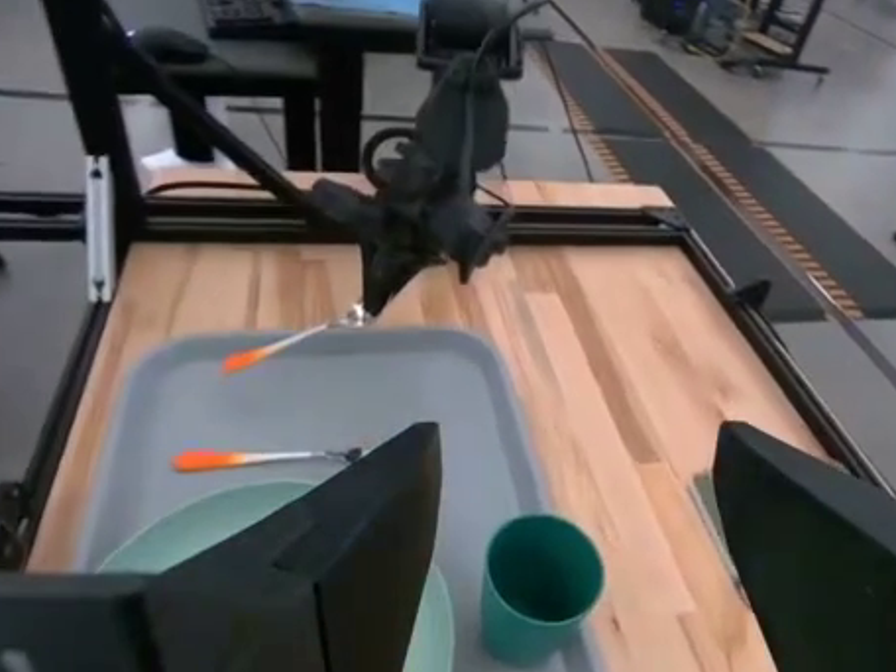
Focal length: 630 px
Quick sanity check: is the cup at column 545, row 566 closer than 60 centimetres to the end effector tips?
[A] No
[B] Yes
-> B
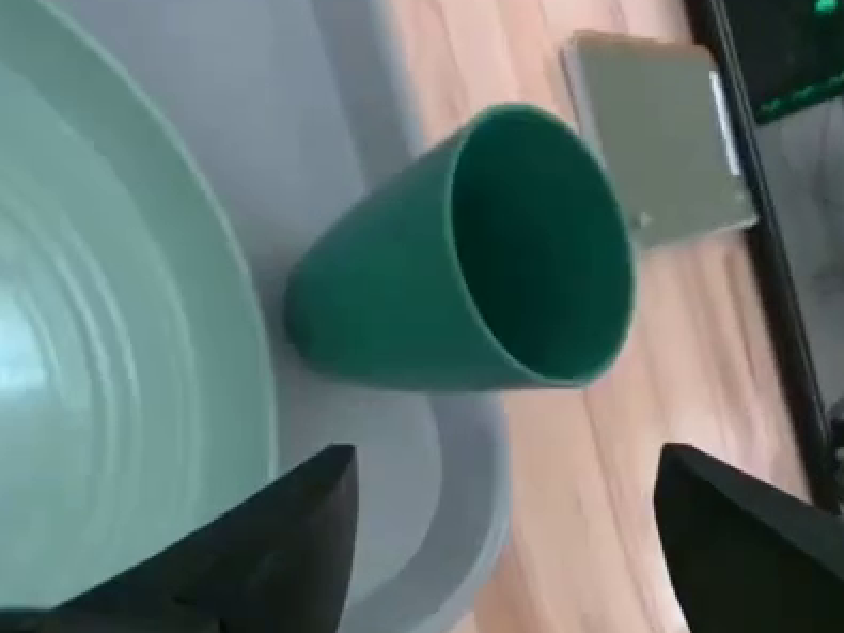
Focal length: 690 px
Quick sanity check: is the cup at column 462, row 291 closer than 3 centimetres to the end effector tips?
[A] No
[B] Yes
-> A
